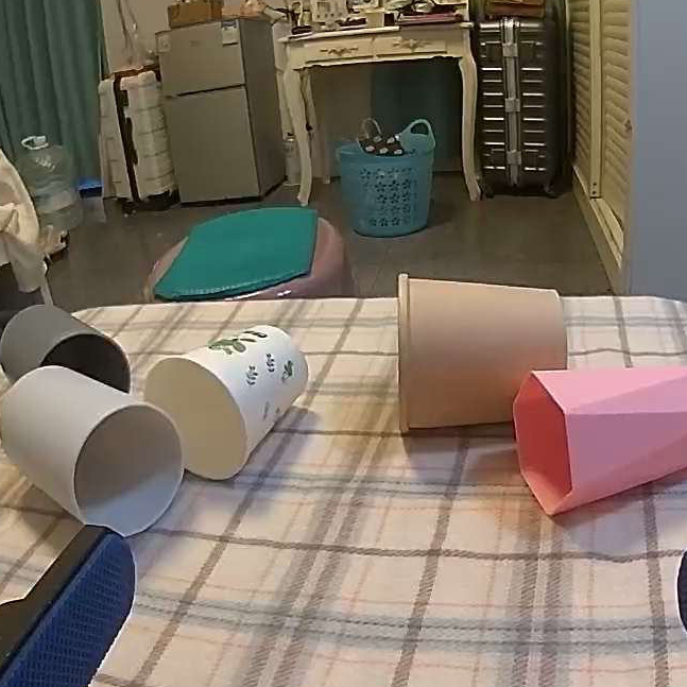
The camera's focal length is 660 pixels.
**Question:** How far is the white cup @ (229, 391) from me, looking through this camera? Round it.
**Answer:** 32 cm

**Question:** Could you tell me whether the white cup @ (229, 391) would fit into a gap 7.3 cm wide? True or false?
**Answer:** True

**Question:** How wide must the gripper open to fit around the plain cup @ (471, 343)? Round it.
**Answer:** 9 cm

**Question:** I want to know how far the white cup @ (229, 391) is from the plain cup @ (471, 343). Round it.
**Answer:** 12 cm

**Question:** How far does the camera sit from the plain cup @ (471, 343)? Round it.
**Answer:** 33 cm

